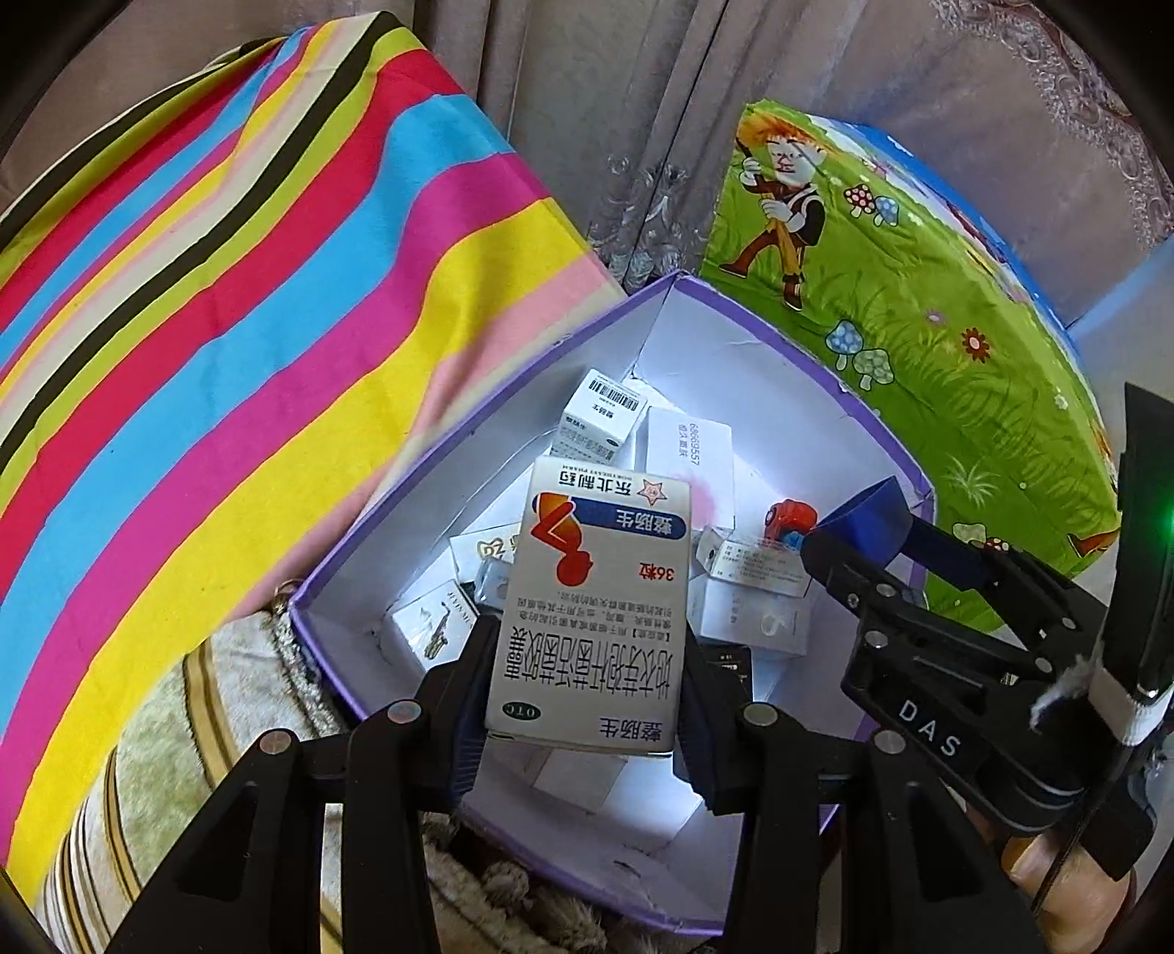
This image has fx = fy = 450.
The horizontal direction the white medicine carton @ (588, 660) must move in the image to reach the purple-rimmed box @ (808, 442) is right.
toward the white medicine carton @ (588, 660), the camera-relative depth direction for the purple-rimmed box @ (808, 442): closer
The answer for where the purple-rimmed box @ (808, 442) is vertically in the image relative to the white medicine carton @ (588, 660) is up.
